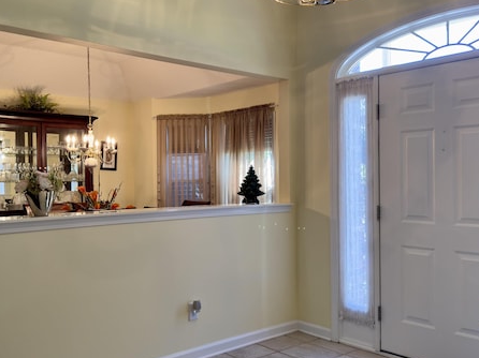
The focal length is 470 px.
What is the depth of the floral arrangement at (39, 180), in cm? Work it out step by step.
Opposite edges: (15, 183), (64, 182)
Real size: about 30.3 cm
Size in the image = sqrt((64 - 15)^2 + (183 - 182)^2) = 49 px
Depth = focal length * real size / size in the image = 470 * 30.3 / 49 = 290.6 cm
